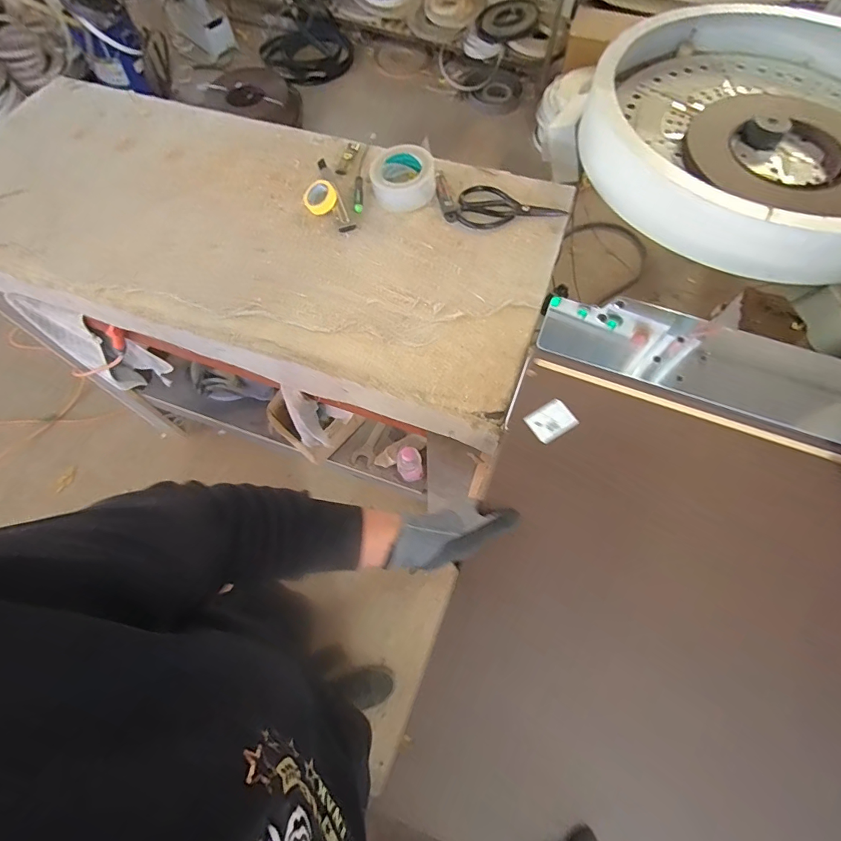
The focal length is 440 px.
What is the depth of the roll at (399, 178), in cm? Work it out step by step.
Opposite edges: (402, 144), (402, 212)
True size across the line of sight ≈ 12.1 cm
Apparent size = 212 - 144 = 68 px
Depth = focal length × true size / apparent size = 440 × 12.1 / 68 = 78.3 cm
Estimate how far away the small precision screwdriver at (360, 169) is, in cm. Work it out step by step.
Opposite edges: (370, 134), (356, 214)
True size across the line of sight ≈ 15.2 cm
Apparent size = √((370 - 356)² + (214 - 134)²) = 81 px
Depth = focal length × true size / apparent size = 440 × 15.2 / 81 = 82.6 cm
